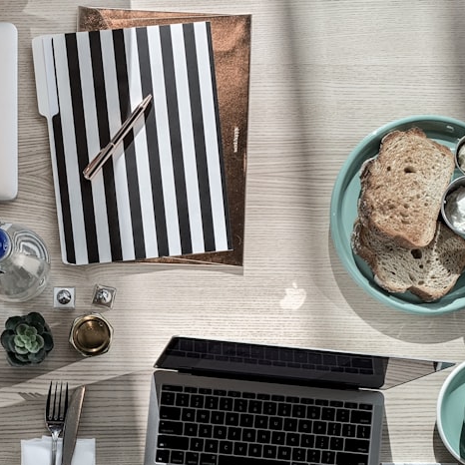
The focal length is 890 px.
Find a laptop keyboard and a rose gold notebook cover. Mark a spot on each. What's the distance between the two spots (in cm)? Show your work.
Laptop keyboard: at (263, 432), depth ≈ 110.6 cm
Rose gold notebook cover: at (227, 96), depth ≈ 114.4 cm
Difference across the image ≈ 43.0 cm
Depth difference = 114.4 - 110.6 = 3.8 cm
Distance = √(difference across the image² + depth difference²) = √(43.0² + 3.8²) = 43.2 cm
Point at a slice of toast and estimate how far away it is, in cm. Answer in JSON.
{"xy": [405, 187], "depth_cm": 108.9}
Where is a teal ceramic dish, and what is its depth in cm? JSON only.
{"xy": [350, 212], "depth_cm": 113.2}
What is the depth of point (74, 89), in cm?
112.7
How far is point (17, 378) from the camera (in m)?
1.115
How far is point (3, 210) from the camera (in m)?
1.123
